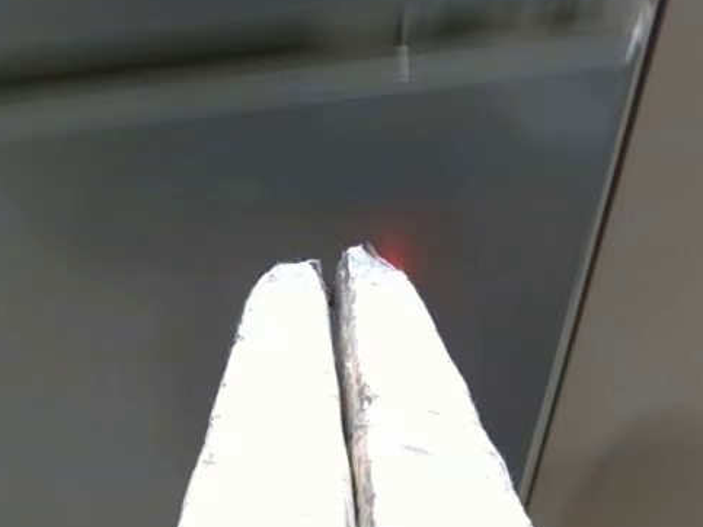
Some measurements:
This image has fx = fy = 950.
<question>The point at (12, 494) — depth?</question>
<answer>Approx. 30.2cm</answer>
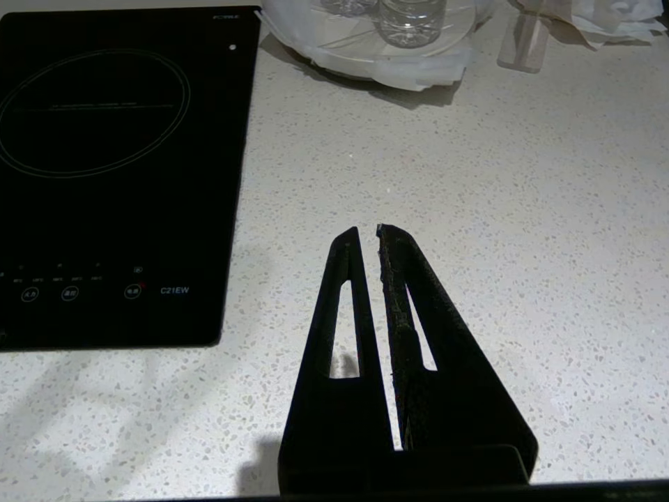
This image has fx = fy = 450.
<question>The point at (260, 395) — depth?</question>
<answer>Approx. 29.9cm</answer>
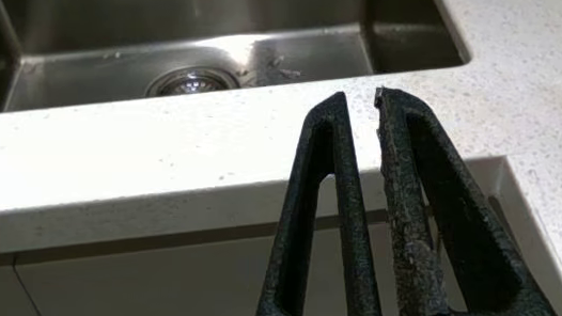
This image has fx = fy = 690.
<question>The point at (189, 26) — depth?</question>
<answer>Approx. 91.3cm</answer>
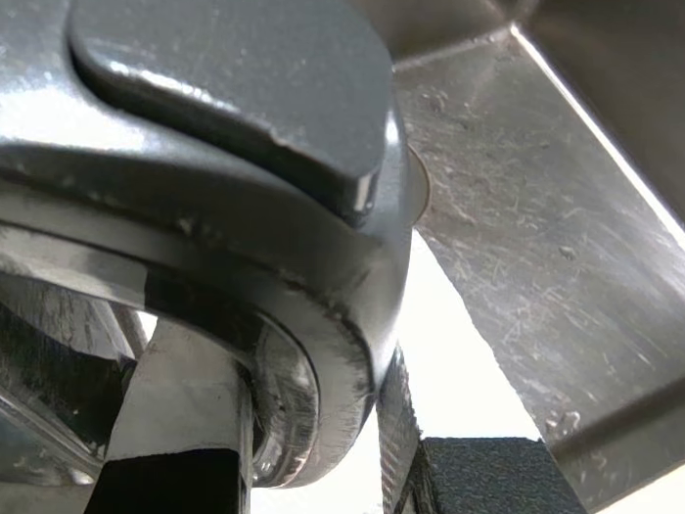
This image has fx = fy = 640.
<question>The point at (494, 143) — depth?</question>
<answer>Approx. 61.6cm</answer>
